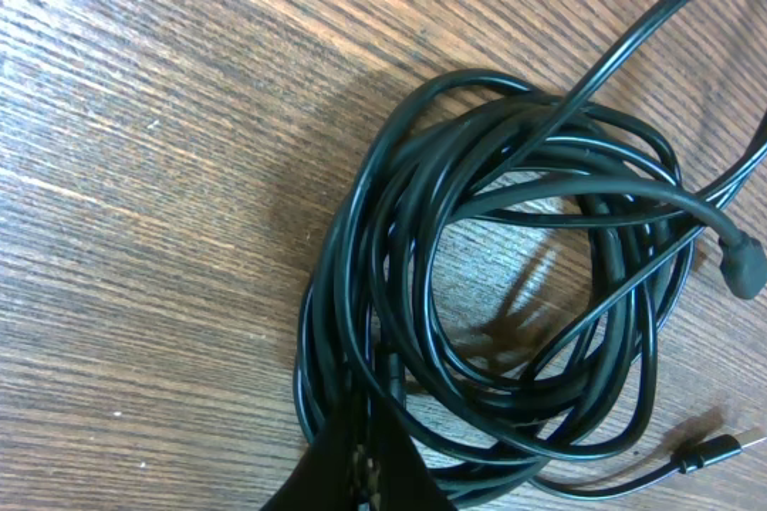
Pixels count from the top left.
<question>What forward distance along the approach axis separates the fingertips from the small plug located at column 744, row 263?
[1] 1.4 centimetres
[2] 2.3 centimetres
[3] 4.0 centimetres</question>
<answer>[3] 4.0 centimetres</answer>
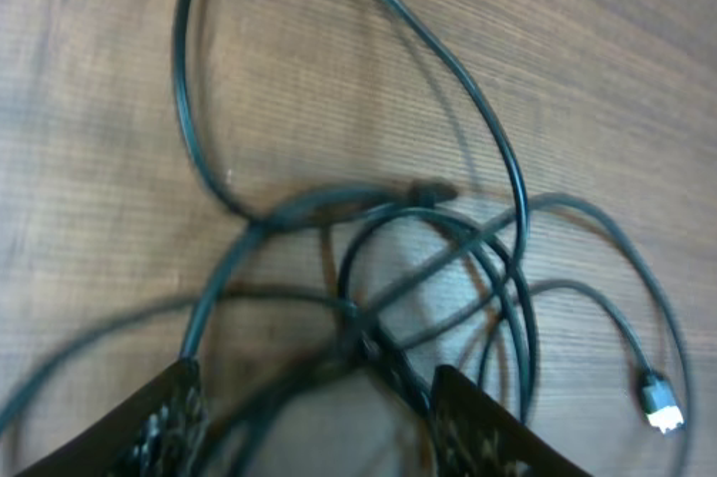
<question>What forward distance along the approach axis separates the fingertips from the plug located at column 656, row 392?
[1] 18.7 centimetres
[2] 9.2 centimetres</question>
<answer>[2] 9.2 centimetres</answer>
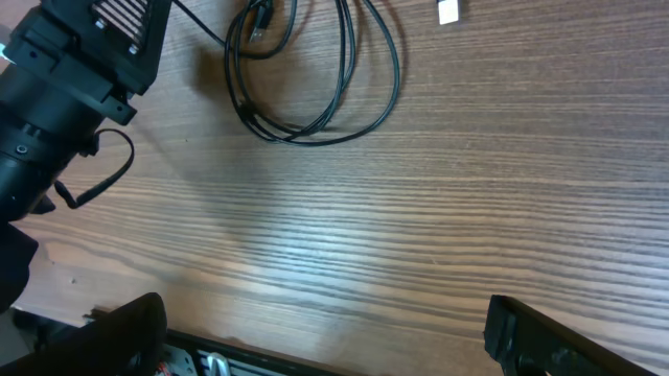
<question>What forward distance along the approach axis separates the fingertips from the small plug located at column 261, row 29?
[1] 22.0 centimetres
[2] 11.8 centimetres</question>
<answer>[1] 22.0 centimetres</answer>
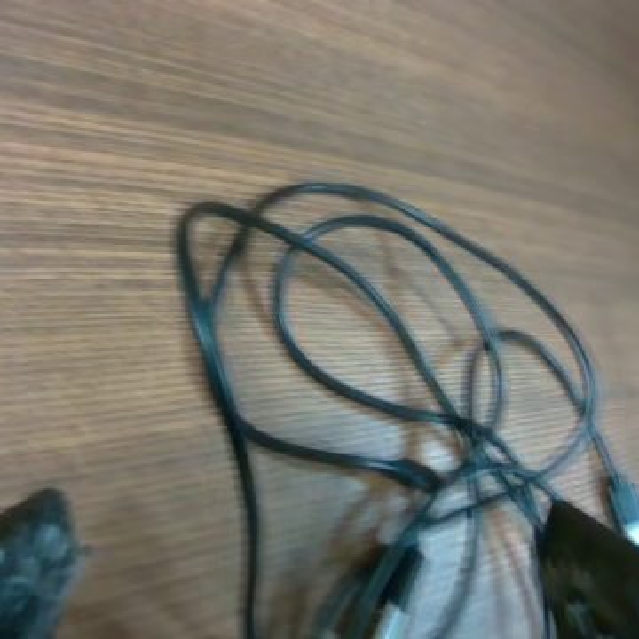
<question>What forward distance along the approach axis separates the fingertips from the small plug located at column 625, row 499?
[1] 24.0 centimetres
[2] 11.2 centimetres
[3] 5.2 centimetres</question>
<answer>[2] 11.2 centimetres</answer>
